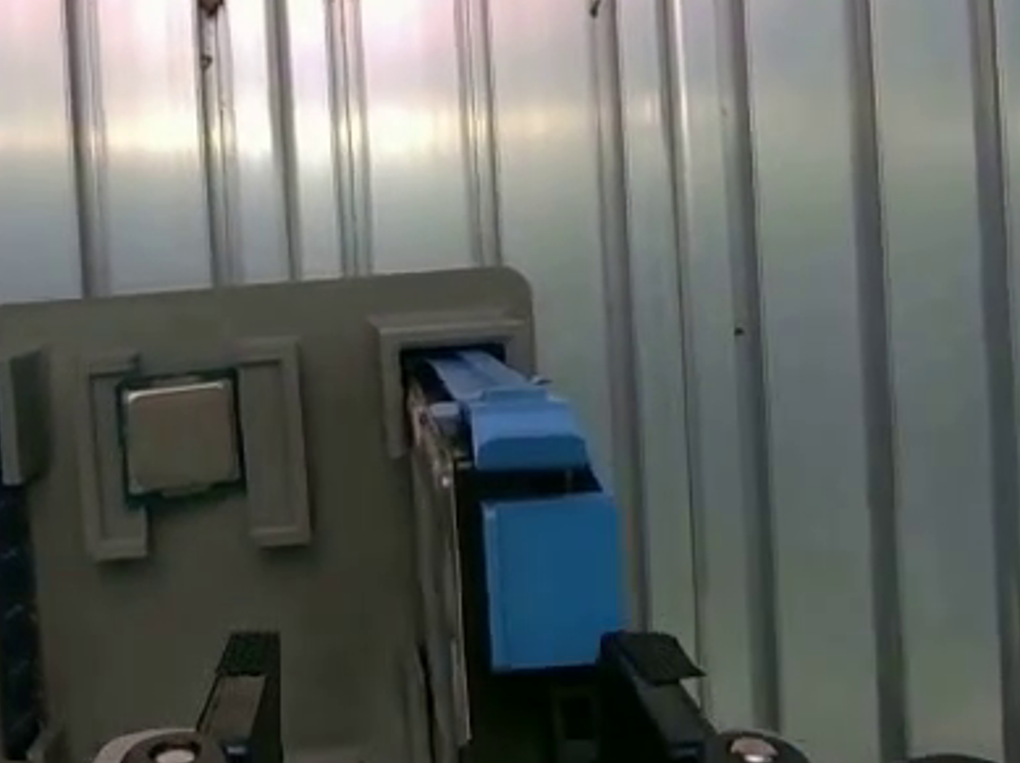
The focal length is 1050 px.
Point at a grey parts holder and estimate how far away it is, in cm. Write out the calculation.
Pixel: (98, 486)
Edges: (182, 293), (188, 713)
Span in the image = √((188 − 182)² + (713 − 293)²) = 420 px
Real span ≈ 12.6 cm
Distance = focal length × real span / span in the image = 1050 × 12.6 / 420 = 31.5 cm
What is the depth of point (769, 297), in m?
0.32
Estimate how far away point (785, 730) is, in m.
0.32
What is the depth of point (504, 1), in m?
0.32
